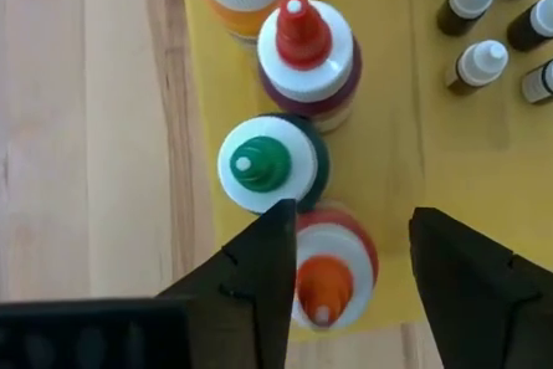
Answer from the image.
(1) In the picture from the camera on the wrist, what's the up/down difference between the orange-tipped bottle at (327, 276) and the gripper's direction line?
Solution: down 1.3 centimeters
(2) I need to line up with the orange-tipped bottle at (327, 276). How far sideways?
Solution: left 0.9 centimeters
